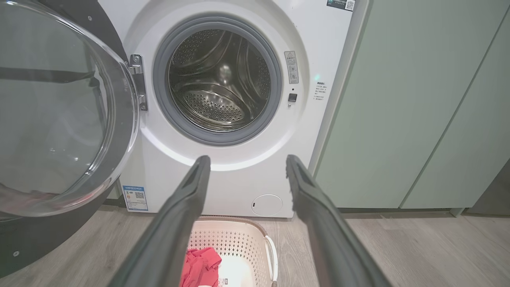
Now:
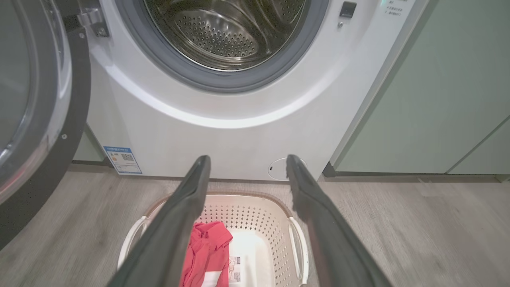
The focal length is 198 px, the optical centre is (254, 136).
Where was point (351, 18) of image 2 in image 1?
[295, 102]
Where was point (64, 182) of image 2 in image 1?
hidden
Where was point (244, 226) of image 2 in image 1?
[231, 253]
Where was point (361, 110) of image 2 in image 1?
[315, 157]
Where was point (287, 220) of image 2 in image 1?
[264, 239]
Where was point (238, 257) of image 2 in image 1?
[226, 279]
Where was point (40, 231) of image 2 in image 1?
[57, 258]
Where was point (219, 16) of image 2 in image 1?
[215, 94]
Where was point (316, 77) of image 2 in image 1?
[279, 135]
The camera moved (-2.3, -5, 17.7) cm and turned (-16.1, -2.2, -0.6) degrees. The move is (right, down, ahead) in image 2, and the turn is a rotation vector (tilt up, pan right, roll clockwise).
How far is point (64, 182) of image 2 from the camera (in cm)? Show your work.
Same point in image 1: hidden, so can't triangulate
Depth ~ 56.2 cm
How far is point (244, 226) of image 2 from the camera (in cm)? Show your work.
Same point in image 1: (231, 253)
Lens distortion: small
With the camera's turn undone = (231, 253) rotated by (16.1, 2.2, 0.6) degrees = (240, 187)
Parallax in y = 187 - 226 = -39 px
Pixels from centre = 187 - 136 = 51 px
Depth = (focal length * move down - pixels from centre * move ahead) / parallax = (198 * (-5) - 51 * 17.7) / (-39) = (-990 - 902.7) / (-39) = -1892.7 / (-39) = 48.5 cm
